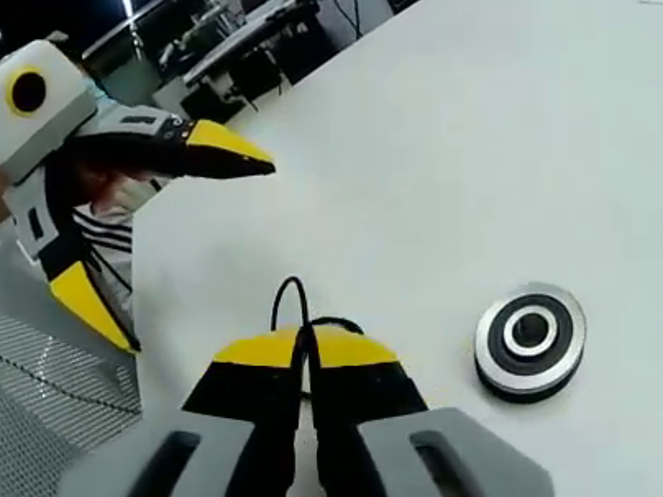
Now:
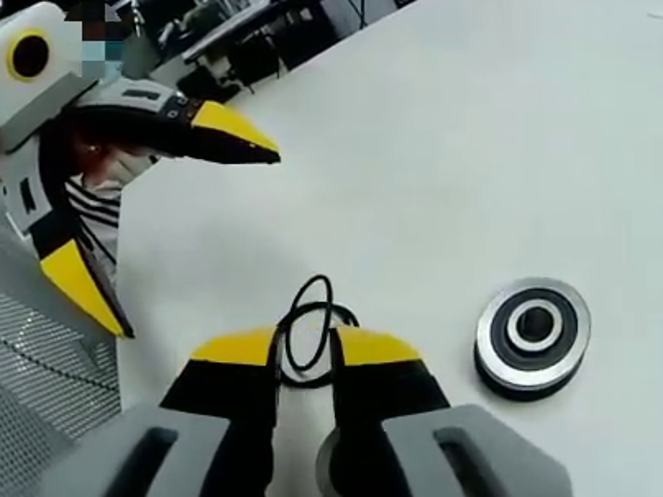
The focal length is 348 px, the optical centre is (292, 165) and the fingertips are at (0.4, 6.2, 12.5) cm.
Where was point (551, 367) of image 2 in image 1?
[547, 371]
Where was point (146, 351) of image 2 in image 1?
[162, 365]
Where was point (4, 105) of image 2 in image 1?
[8, 141]
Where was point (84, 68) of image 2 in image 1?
[81, 100]
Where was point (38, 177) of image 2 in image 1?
[45, 206]
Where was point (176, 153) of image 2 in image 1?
[176, 173]
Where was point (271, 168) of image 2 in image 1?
[269, 180]
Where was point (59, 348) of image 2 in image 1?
[81, 373]
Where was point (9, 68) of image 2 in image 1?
[9, 105]
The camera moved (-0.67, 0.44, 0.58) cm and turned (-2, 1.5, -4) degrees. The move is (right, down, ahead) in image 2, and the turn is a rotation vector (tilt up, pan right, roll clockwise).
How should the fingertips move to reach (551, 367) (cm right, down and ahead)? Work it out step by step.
Match in image 1: (547, 371)
Lens distortion: too large to triangulate
Depth by eye ≈ 6.9 cm
Right of the camera ≈ 7.8 cm
Down from the camera ≈ 6.1 cm
Offset = (right, down, depth) − fingertips = (7.8, 6.1, 6.9) − (0.4, 6.2, 12.5) = (7.4, -0.1, -5.6) cm
If I closed now, would that point be between the fingertips? no
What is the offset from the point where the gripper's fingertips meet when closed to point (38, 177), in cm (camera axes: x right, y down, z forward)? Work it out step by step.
Match in image 1: (45, 206)
Lens distortion: too large to triangulate
Depth by eye ≈ 14.3 cm
Right of the camera ≈ -13.0 cm
Down from the camera ≈ 0.7 cm
Offset = (right, down, depth) − fingertips = (-13.0, 0.7, 14.3) − (0.4, 6.2, 12.5) = (-13.4, -5.5, 1.8) cm
If I closed now, would that point be between the fingertips? no
